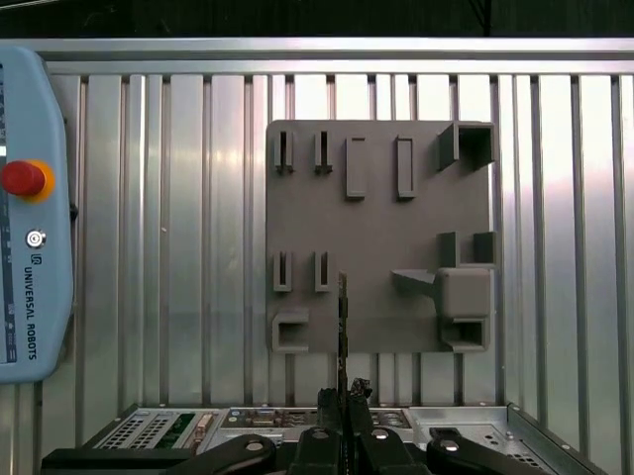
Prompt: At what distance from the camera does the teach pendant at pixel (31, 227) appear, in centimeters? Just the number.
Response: 33.2

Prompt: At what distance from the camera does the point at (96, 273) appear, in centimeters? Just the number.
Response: 36.6

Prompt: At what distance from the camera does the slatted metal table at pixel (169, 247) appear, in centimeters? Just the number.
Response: 36.8

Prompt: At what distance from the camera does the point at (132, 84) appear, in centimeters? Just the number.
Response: 37.2

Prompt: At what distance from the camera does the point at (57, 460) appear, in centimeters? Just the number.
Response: 23.1

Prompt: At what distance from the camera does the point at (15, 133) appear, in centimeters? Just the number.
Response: 33.2

